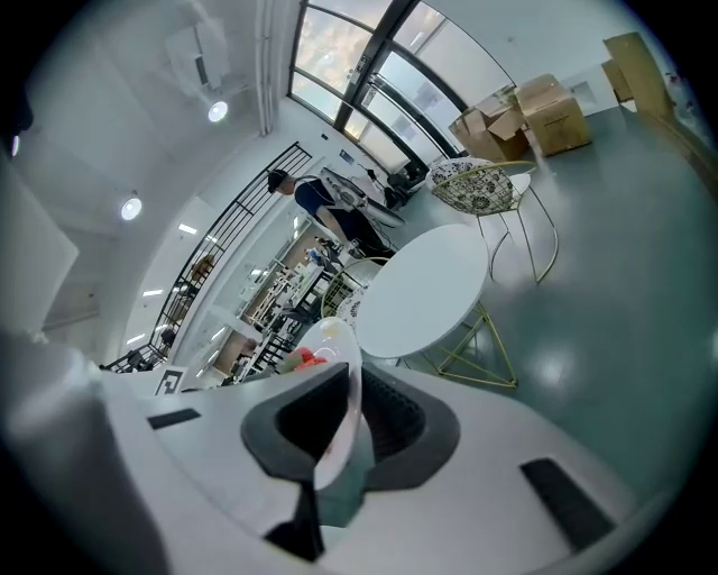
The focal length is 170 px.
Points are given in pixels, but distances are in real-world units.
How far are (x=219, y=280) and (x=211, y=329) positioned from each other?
1.536 m

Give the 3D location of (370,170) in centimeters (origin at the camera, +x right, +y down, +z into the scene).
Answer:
(30.9, -298.7, 391.5)

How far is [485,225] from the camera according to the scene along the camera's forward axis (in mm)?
1269

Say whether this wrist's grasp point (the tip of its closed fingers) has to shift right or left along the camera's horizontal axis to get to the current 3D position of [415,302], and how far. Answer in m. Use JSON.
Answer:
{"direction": "right", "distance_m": 0.156}

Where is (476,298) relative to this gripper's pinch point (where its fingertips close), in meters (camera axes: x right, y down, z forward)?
(0.233, -0.028, 0.181)

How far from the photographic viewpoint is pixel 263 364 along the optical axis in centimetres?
224.9

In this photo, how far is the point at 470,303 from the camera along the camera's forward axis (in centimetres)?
28.8

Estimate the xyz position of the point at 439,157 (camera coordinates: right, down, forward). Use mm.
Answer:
(1702, -2697, 2901)

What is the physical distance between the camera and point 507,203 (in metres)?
0.556

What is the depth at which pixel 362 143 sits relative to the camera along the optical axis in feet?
12.226

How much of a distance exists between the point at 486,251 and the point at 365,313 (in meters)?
0.433

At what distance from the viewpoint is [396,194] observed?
3.882 m

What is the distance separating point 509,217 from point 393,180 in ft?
11.600

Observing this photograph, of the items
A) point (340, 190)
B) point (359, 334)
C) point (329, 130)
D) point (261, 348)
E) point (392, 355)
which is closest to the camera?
point (392, 355)

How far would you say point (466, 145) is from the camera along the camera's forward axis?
177.9cm

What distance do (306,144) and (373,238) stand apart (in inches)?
198.27

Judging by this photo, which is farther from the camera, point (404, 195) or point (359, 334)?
point (404, 195)

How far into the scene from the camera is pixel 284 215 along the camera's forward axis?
443.5cm

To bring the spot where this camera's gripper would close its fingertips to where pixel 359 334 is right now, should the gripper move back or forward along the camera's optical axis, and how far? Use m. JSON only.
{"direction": "forward", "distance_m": 0.446}

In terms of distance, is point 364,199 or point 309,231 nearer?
point 364,199

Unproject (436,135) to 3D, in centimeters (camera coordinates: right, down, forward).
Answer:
(151.5, -290.4, 248.0)

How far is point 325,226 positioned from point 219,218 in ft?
15.165

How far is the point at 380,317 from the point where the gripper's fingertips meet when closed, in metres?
0.423

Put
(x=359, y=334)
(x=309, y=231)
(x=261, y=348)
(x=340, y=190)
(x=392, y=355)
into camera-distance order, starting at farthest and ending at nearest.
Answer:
(x=309, y=231), (x=261, y=348), (x=340, y=190), (x=359, y=334), (x=392, y=355)

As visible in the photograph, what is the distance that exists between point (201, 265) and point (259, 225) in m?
2.127

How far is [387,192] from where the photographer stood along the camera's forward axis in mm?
3990
